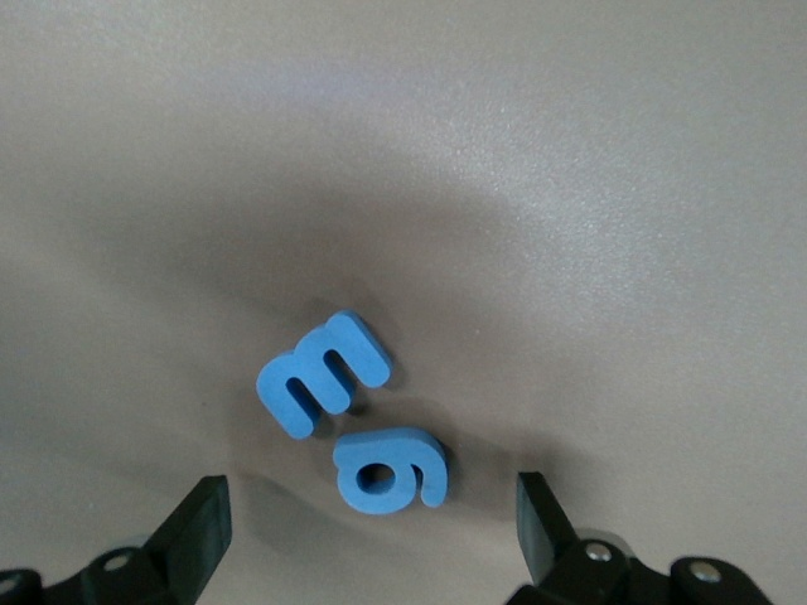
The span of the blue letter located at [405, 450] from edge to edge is 3.2cm.
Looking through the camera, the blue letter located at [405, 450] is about 14.2cm away.
